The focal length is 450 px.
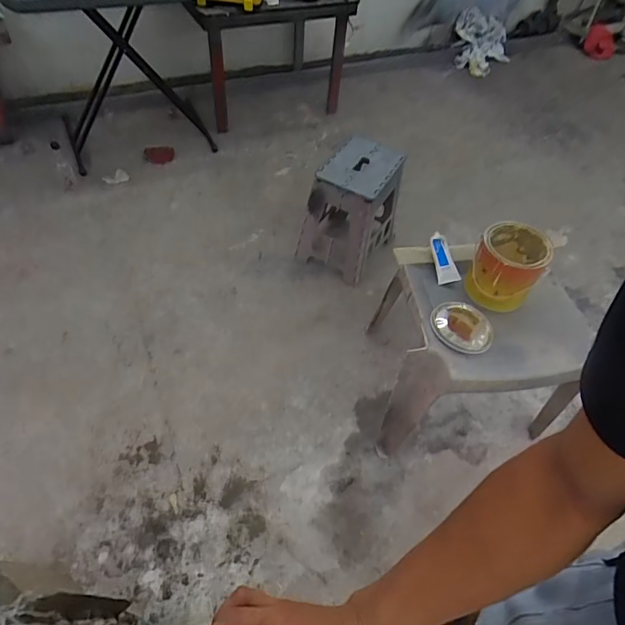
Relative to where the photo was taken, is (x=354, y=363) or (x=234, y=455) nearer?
(x=234, y=455)

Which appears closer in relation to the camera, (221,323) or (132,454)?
(132,454)

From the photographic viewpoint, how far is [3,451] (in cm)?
130.1

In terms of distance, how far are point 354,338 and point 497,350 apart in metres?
0.594

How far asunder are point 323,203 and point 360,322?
44.5cm

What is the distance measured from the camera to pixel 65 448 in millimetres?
1338

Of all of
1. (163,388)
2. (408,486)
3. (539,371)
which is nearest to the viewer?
(539,371)

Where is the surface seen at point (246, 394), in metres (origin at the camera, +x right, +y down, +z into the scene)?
(-0.205, 0.254, 1.402)

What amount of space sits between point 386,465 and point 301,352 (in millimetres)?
445

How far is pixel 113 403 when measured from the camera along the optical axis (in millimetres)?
1384

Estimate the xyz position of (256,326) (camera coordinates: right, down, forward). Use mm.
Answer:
(-199, 51, 1610)

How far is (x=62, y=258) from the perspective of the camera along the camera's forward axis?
161.8 centimetres

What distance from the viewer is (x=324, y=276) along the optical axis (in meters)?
1.748

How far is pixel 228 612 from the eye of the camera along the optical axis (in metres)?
0.378

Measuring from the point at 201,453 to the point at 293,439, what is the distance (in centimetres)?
26.8

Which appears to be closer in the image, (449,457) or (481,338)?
(481,338)

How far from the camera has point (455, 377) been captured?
1.019 meters

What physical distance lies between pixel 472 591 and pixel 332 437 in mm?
983

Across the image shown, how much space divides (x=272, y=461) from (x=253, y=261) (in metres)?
0.803

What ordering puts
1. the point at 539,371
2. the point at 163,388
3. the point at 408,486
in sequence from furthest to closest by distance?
1. the point at 163,388
2. the point at 408,486
3. the point at 539,371

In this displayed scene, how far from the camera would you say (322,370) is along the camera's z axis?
150.2 cm

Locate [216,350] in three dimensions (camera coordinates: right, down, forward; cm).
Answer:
(-31.7, 12.7, 148.9)

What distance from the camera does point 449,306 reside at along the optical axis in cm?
113.2
